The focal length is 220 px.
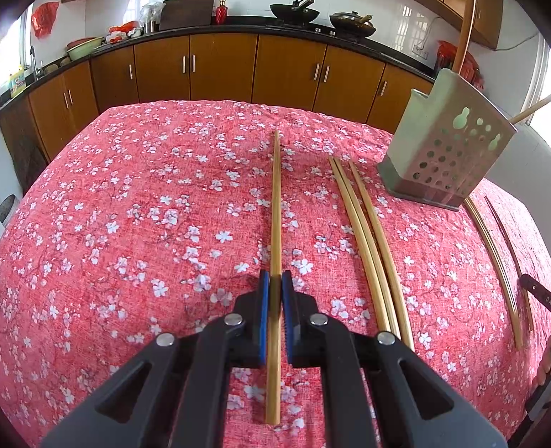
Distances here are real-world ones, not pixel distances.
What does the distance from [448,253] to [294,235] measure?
0.156m

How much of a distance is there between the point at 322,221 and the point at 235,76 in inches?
47.08

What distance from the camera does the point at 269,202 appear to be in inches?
6.51

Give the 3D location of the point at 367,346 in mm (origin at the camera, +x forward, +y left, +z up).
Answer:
(67, -34, -45)

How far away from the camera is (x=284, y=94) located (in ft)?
3.600

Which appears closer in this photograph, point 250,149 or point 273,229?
point 273,229

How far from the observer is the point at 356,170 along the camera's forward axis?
20.6cm

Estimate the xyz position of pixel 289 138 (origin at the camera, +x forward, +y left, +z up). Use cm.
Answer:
(23.2, -1.6, 9.5)

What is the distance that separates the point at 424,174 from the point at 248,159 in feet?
0.569

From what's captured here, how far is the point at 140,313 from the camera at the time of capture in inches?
3.88

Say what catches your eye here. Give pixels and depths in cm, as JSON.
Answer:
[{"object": "holder", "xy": [449, 149], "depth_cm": 14.6}]

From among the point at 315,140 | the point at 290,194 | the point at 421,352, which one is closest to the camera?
the point at 421,352

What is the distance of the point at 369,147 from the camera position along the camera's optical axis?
0.834 feet

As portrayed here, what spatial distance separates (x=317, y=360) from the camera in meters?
0.066

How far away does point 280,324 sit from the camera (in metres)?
0.109

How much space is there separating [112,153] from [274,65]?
1111 millimetres

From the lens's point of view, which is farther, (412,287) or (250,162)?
(250,162)

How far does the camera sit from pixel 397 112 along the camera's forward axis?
1132 millimetres
